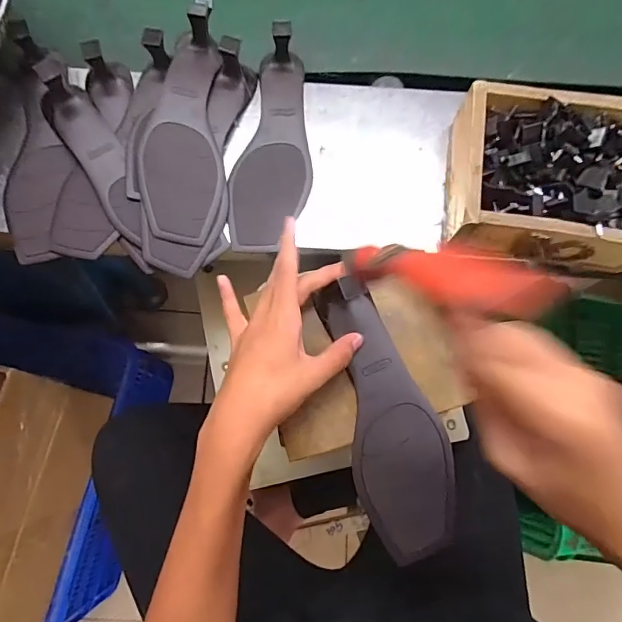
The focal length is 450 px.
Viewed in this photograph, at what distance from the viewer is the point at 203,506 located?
309 millimetres

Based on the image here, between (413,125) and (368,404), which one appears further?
(413,125)

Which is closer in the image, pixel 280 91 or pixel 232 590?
pixel 232 590

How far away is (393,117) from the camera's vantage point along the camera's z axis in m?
0.502

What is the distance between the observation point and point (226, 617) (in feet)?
1.066

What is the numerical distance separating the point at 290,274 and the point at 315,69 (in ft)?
1.072

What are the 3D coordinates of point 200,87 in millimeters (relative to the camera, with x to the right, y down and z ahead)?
(-115, -230, 470)

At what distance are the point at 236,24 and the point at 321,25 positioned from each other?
0.347 feet

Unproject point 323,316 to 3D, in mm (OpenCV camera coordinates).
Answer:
(11, 6, 399)

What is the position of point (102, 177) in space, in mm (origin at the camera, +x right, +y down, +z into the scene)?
(-209, -133, 448)

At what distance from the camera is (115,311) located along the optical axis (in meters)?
1.126

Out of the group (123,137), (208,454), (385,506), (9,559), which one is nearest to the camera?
(208,454)

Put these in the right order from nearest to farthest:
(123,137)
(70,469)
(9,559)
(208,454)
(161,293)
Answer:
1. (208,454)
2. (123,137)
3. (9,559)
4. (70,469)
5. (161,293)

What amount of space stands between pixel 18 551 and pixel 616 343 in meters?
0.942

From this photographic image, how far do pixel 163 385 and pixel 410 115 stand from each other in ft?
3.071

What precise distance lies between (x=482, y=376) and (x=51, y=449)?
2.254ft

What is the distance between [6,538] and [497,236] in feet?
2.406

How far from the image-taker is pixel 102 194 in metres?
0.444

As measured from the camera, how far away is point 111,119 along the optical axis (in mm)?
467

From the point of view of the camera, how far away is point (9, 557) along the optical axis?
61.7 cm

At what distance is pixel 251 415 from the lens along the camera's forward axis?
316 mm

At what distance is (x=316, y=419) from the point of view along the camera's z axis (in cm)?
37.8

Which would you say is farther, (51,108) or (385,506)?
(51,108)
